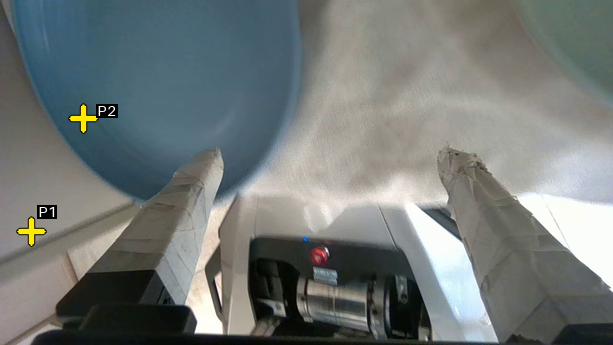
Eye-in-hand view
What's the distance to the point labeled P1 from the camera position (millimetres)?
221
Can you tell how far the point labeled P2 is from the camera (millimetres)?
211
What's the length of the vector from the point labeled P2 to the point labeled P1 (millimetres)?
93
